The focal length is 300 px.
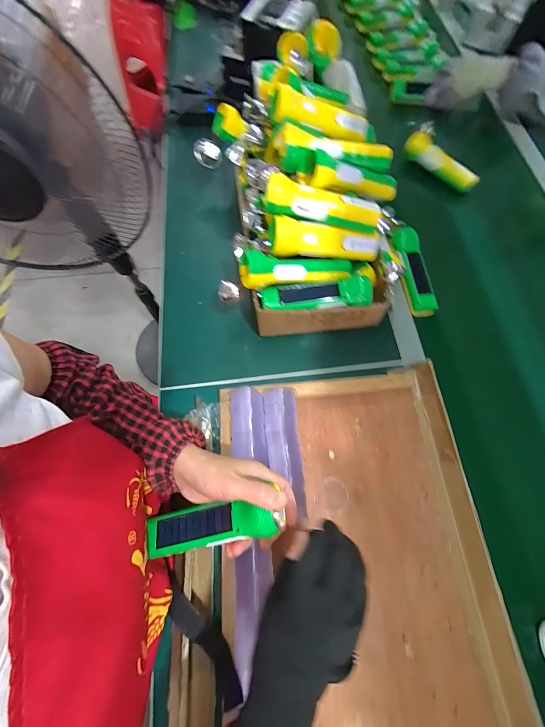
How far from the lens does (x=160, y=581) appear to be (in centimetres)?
32.8

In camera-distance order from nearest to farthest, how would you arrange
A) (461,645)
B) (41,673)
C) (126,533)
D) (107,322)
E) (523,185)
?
(41,673) < (126,533) < (461,645) < (523,185) < (107,322)

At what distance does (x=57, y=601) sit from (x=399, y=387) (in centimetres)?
43.6

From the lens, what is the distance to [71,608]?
0.651ft

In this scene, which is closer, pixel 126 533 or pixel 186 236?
pixel 126 533

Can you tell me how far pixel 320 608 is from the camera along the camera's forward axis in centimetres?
22.1

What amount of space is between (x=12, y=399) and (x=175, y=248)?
1.470 ft

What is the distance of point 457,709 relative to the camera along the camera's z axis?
307 mm

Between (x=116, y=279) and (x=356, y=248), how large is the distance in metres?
1.325

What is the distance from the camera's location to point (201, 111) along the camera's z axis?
75.1 centimetres

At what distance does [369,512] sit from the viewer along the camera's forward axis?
0.399 meters

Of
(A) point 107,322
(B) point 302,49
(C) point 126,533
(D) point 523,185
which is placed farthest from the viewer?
(A) point 107,322

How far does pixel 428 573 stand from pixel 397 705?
0.138 m

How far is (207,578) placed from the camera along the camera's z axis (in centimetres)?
37.8

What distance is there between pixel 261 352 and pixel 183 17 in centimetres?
128.2

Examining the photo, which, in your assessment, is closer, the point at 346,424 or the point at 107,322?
the point at 346,424

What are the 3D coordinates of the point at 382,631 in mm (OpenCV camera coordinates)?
(137, 330, 354)

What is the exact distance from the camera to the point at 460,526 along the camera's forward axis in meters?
0.376

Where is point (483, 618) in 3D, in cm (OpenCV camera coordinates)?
(25.3, 30.4, 33.5)

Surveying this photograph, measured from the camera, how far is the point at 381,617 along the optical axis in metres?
0.359

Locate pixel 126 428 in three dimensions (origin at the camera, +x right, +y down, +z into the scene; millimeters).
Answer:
(-159, 73, 344)

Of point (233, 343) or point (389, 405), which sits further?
point (233, 343)

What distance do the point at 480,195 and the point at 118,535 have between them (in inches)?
49.87
